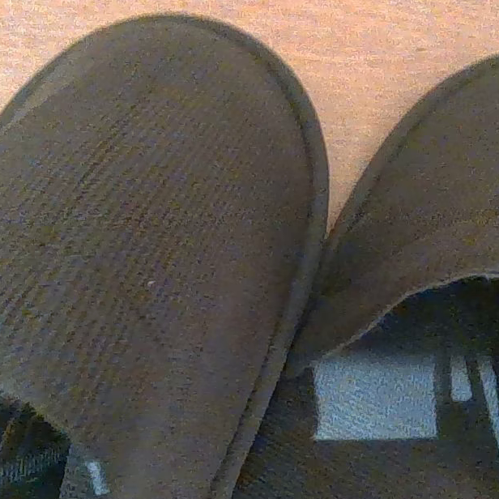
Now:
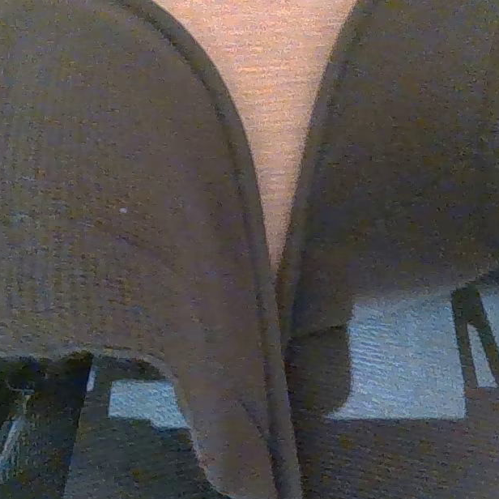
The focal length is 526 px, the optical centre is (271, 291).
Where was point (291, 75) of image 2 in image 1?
[343, 134]
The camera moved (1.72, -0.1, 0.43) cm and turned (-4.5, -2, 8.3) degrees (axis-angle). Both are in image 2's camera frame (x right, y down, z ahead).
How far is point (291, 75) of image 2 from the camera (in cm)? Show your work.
Match in image 1: (343, 134)
Lens distortion: small
With the camera's turn undone = (343, 134) rotated by (4.5, 2, -8.3) degrees = (337, 77)
Shift in x = 337 − 291 = 46 px
Pixels from centre = 337 − 271 = 66 px
Depth = (focal length × move right − pixels from centre × move ahead) / shift = (526 × 1.72 − 66 × 0.43) / 46 = (904.72 − 28.38) / 46 = 876.34 / 46 = 19.1 cm
